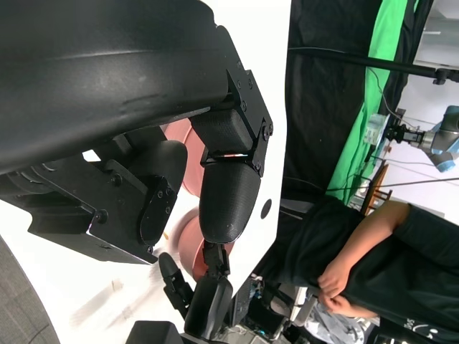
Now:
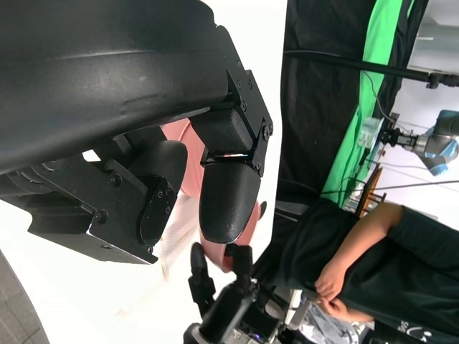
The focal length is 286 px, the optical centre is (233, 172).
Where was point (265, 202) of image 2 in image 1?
[269, 200]
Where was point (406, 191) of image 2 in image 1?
[412, 188]
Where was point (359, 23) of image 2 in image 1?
[365, 19]
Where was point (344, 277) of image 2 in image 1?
[349, 275]
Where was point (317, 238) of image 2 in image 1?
[322, 235]
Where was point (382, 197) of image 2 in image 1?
[388, 194]
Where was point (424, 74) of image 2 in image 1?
[431, 70]
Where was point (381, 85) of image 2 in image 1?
[387, 81]
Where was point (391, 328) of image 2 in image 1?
[396, 325]
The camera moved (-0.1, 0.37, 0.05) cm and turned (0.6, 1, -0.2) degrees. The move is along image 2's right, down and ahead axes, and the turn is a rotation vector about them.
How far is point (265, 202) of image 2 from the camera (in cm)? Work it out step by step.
In image 1: (269, 200)
Lens distortion: small
Corrected for the turn = (269, 200) rotated by (-0.6, -1, 0.2) degrees = (264, 203)
Disparity in x = 264 - 265 = -1 px, too small to triangulate
Estimated depth ≈ 75.5 cm
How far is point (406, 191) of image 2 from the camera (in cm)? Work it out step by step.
In image 1: (412, 188)
Lens distortion: small
Corrected for the turn = (412, 188) rotated by (-0.6, -1, 0.2) degrees = (405, 191)
Disparity in x = 405 - 406 = -1 px, too small to triangulate
Estimated depth ≈ 192.3 cm
